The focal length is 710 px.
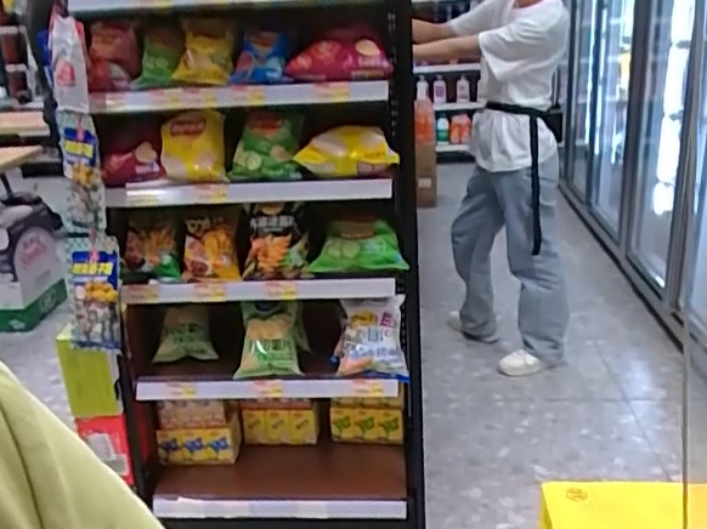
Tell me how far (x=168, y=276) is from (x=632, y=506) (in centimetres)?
119.6

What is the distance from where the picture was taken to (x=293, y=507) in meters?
1.665

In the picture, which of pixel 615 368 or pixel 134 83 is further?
pixel 615 368

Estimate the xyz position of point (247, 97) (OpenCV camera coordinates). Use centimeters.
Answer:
(-22.6, -35.5, 151.2)

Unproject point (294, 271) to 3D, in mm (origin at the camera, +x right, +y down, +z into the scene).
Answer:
(-134, 15, 1612)

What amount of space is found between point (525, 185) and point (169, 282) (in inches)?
50.23

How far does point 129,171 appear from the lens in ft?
5.308

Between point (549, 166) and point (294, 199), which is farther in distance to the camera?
point (549, 166)

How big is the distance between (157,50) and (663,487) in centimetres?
138.0

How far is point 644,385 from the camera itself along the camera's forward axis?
98.45 inches

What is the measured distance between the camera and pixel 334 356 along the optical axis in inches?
68.18

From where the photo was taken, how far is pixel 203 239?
65.21 inches

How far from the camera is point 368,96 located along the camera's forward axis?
5.139 feet

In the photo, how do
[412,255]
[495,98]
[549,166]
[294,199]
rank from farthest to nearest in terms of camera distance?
[495,98]
[549,166]
[412,255]
[294,199]

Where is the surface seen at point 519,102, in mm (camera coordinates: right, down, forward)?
(579, -566, 2481)

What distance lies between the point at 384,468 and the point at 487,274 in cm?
105.3

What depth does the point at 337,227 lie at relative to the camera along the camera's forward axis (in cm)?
164.0

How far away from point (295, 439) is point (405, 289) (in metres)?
0.525

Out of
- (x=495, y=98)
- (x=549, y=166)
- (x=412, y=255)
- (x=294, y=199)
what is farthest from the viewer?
(x=495, y=98)

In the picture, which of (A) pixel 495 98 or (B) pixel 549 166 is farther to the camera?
(A) pixel 495 98

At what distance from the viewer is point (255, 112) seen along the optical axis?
162.4 centimetres

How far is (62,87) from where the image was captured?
5.046 ft

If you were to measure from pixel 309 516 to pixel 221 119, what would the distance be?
0.946 meters
